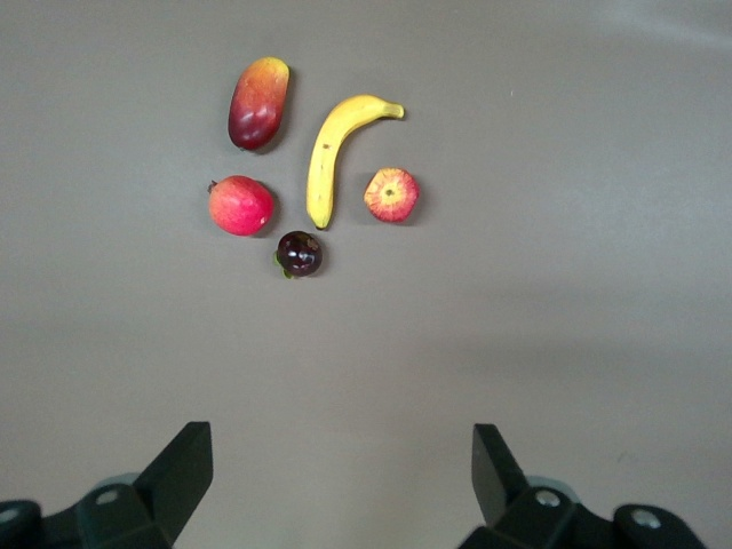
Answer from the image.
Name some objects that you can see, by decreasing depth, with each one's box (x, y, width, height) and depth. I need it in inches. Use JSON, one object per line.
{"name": "yellow banana", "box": [307, 95, 98, 134], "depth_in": 22.2}
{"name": "red apple", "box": [208, 175, 66, 61], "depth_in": 21.8}
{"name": "red apple", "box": [228, 57, 61, 93], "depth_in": 21.7}
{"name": "red apple", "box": [364, 167, 56, 56], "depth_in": 21.3}

